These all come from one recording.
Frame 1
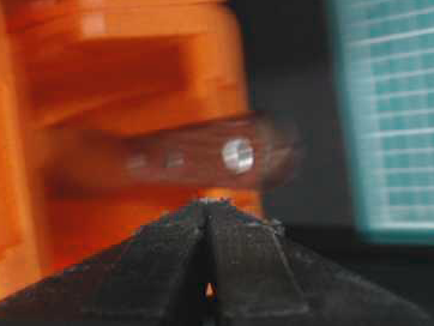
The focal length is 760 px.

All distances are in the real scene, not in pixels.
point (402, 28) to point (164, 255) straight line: 33.0 cm
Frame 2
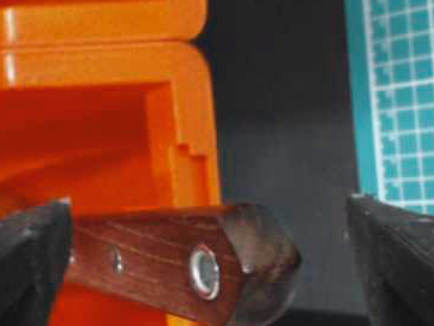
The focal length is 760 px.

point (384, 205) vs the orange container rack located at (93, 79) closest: point (384, 205)
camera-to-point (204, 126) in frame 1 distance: 25.9 cm
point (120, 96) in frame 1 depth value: 35.8 cm
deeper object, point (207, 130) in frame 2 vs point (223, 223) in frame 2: point (207, 130) in frame 2
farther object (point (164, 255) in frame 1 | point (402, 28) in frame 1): point (402, 28) in frame 1
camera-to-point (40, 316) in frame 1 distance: 7.1 cm
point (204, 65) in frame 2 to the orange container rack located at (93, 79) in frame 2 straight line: 3.2 cm
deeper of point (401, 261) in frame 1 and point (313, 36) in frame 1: point (313, 36) in frame 1
